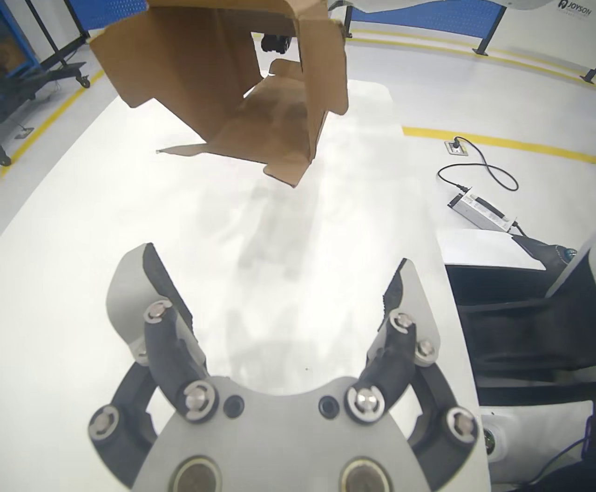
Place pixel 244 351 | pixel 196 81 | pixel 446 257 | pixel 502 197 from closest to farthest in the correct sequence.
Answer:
pixel 196 81 → pixel 244 351 → pixel 446 257 → pixel 502 197

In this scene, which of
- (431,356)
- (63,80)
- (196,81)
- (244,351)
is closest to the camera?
(431,356)

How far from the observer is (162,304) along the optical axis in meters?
0.082

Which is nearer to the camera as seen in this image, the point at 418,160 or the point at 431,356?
the point at 431,356

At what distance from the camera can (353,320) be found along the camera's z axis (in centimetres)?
24.1

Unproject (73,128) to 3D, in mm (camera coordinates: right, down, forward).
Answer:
(-1450, -837, 1416)

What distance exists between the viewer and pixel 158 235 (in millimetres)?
285

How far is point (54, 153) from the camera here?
1.286m

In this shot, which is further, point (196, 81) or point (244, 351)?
point (244, 351)

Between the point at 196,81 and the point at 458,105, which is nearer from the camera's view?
the point at 196,81

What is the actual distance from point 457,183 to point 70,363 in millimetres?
1586

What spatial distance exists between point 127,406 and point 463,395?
28.2cm

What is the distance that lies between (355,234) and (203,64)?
0.239 m

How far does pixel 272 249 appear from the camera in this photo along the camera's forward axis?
0.282 metres

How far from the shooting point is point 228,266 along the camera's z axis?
268mm

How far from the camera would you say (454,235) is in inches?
24.05

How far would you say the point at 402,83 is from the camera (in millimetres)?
1735

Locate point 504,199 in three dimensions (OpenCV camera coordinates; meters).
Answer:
(1.175, -0.270, 1.119)

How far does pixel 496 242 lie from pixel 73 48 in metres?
4.035

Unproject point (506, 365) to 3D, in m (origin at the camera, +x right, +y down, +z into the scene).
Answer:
(0.549, 0.286, 0.507)

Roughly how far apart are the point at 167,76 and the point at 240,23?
0.088 m

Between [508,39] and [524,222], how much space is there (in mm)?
2652

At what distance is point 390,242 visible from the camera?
29.5 cm
